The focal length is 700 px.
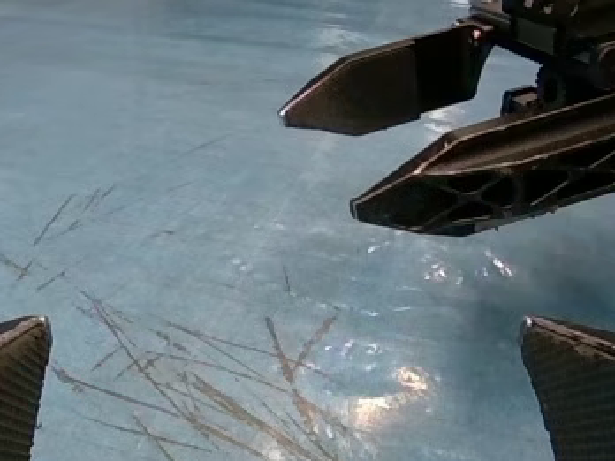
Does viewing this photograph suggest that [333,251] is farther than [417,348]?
Yes

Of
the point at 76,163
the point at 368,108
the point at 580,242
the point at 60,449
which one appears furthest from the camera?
the point at 76,163

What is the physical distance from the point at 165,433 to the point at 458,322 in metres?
0.104

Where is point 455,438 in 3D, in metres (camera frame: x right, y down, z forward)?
(0.038, 0.054, 0.180)

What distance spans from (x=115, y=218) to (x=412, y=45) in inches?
5.09

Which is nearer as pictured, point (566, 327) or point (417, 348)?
point (566, 327)

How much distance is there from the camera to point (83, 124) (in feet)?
1.220

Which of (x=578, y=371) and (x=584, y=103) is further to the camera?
(x=584, y=103)

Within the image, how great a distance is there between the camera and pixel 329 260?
0.848 ft

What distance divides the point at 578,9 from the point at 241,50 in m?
0.359

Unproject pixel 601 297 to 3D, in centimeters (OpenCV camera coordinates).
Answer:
(10.0, 2.4, 24.8)

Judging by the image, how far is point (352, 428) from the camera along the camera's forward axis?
0.180 m

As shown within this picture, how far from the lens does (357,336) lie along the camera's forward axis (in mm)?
216

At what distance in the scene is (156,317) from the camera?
0.709 ft

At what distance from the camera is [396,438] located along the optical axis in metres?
0.178

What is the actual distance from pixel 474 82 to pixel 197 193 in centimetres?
12.3

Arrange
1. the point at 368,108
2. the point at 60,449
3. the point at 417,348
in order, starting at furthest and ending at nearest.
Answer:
the point at 368,108 → the point at 417,348 → the point at 60,449

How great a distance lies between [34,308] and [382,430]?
115 mm

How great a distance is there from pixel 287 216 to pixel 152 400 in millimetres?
122

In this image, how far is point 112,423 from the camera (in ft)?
0.567

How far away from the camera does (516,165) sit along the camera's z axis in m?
0.174

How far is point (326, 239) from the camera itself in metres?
0.272

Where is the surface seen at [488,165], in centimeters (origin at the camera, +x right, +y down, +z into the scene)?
(4.3, -1.5, 17.5)
